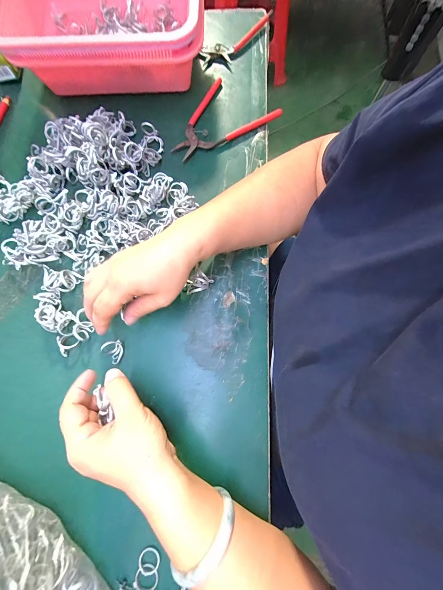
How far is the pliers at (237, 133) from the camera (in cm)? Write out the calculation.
Edges: (219, 77), (174, 152)
True size parallel to the image plane ≈ 12.7 cm
Size in pixels = √((219 - 174)² + (152 - 77)²) = 87 px
Focal length ≈ 260 px
Depth = focal length × true size / size in pixels = 260 × 12.7 / 87 = 38.0 cm
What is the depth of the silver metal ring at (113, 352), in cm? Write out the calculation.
Edges: (103, 343), (120, 362)
True size parallel to the image plane ≈ 2.9 cm
Size in pixels = √((120 - 103)² + (362 - 343)²) = 25 px
Depth = focal length × true size / size in pixels = 260 × 2.9 / 25 = 30.2 cm
